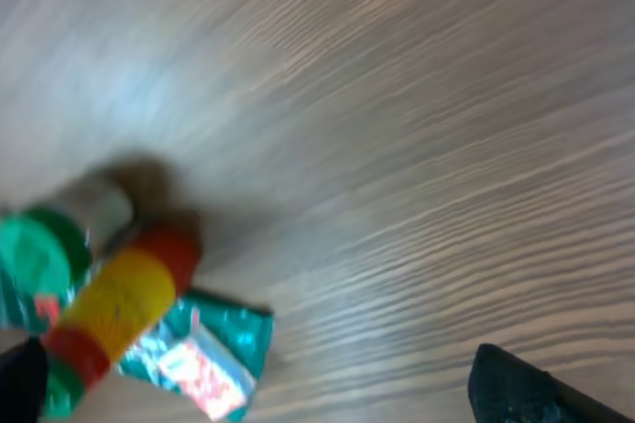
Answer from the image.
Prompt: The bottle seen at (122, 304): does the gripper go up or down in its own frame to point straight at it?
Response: down

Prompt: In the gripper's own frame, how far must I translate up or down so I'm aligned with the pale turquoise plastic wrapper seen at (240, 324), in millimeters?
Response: down: 174 mm

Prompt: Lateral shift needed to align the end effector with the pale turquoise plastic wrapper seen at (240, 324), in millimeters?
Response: left: 17 mm

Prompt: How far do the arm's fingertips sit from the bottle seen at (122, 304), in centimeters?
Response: 21 cm

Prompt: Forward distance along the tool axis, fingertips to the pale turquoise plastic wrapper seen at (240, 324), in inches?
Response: 9 in

